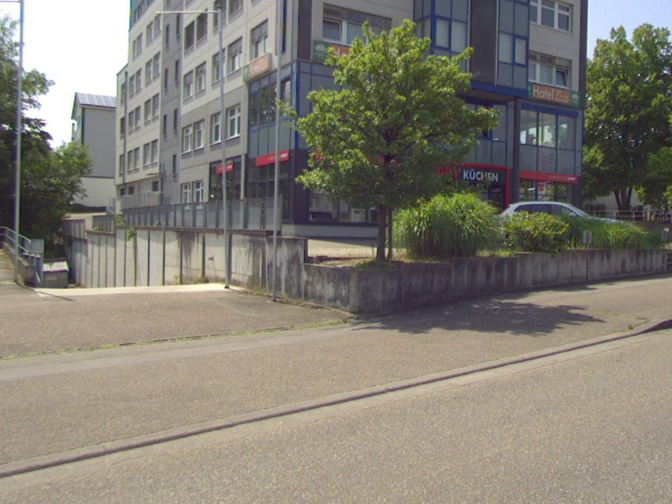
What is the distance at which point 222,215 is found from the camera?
63.7ft

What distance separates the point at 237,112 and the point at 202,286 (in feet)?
63.0

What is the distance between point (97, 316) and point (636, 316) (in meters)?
9.10

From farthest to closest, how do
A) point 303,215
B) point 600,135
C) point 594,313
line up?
point 600,135 > point 303,215 > point 594,313

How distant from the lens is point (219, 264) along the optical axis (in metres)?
18.5

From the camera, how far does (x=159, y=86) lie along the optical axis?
47.8 metres

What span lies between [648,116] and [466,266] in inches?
2288

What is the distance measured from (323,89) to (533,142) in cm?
2427

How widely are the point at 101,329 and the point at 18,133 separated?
154 feet

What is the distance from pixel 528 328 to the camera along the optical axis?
31.1 feet

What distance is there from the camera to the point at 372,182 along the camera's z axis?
11.6m

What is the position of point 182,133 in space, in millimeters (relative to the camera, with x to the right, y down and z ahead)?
(-10080, -7514, 42715)

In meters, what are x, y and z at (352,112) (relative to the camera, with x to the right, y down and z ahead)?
(0.34, -2.70, 12.85)

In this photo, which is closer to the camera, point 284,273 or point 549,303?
point 549,303

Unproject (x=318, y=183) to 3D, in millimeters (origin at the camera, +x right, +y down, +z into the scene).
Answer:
(-322, -1222, 11907)

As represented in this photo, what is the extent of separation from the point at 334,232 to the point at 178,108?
19829 mm

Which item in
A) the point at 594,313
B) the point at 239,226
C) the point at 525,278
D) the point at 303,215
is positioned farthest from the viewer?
the point at 303,215

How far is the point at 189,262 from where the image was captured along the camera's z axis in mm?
20962

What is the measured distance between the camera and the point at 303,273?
13.8 m

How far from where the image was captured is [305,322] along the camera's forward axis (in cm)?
1107

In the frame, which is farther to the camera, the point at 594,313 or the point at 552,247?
the point at 552,247

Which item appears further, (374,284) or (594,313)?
(374,284)

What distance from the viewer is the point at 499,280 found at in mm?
14394
